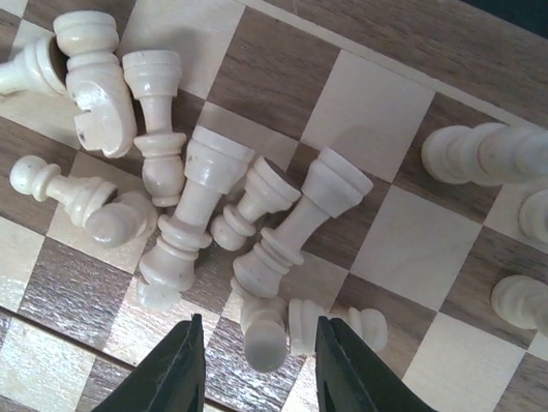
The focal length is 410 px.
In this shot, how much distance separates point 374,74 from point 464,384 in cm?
10.1

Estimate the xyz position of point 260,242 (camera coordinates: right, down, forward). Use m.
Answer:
(-0.004, 0.011, 0.117)

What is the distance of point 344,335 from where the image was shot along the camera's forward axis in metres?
0.080

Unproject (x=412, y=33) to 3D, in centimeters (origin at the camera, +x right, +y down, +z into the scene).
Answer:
(4.0, -5.0, 11.8)

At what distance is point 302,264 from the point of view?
0.416ft

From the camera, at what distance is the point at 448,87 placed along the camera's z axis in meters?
0.121

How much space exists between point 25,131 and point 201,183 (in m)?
0.061

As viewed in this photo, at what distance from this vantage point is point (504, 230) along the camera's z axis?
12.7 centimetres

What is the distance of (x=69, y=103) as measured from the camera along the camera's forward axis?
11.9 centimetres

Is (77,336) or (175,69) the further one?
(77,336)

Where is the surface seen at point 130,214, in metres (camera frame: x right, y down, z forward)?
(-0.038, 0.002, 0.104)

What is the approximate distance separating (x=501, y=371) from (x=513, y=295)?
0.028 meters

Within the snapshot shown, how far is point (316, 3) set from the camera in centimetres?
11.7

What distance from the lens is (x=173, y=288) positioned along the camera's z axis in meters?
0.113

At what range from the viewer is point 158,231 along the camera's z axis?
4.91 inches

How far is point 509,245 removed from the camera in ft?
0.417

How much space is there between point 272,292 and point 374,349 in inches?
1.29

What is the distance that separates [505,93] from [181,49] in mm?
96

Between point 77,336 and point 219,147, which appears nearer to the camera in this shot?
point 219,147

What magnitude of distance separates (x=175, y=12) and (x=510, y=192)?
4.46 inches
